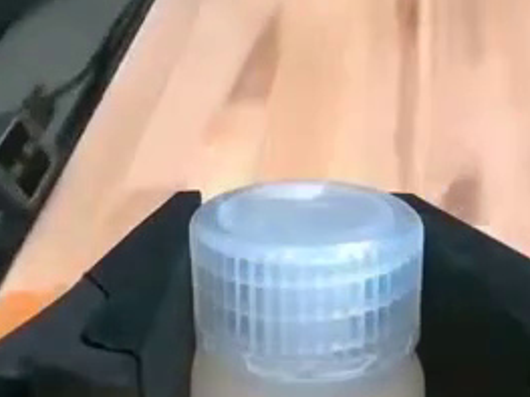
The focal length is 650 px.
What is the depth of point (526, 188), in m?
0.308
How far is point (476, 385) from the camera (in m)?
0.073
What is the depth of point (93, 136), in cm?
45.0
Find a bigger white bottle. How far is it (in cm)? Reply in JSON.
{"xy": [305, 246], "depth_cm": 7.8}
